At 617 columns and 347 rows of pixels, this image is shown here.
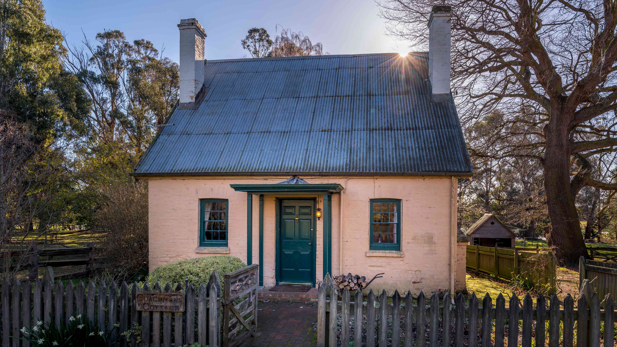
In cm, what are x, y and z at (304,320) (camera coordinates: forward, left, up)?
(748, 8, -292)

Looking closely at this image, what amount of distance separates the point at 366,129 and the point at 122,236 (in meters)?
7.85

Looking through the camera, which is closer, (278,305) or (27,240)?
(278,305)

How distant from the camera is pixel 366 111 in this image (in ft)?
38.2

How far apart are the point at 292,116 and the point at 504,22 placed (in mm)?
9143

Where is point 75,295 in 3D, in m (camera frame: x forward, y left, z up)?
(5.44, 3.34, -1.76)

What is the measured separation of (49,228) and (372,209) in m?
7.48

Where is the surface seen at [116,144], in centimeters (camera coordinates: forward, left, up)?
(2029, 1028, 156)

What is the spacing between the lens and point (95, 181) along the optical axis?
655 inches

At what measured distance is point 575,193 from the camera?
15.0m

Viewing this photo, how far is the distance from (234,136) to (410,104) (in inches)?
217

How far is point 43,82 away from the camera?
20.3m

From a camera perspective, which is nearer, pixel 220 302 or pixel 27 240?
pixel 220 302

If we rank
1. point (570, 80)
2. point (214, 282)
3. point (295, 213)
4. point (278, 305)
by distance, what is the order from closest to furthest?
point (214, 282) → point (278, 305) → point (295, 213) → point (570, 80)

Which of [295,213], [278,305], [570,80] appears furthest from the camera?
[570,80]

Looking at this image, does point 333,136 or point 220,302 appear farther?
point 333,136

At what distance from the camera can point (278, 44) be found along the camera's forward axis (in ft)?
98.0

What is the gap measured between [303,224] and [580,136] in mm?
12827

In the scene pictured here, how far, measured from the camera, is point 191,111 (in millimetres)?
12781

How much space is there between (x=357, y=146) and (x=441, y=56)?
4225mm

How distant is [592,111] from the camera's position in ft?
45.5

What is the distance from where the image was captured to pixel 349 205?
9918 mm

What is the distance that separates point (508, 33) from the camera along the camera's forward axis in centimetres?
1424
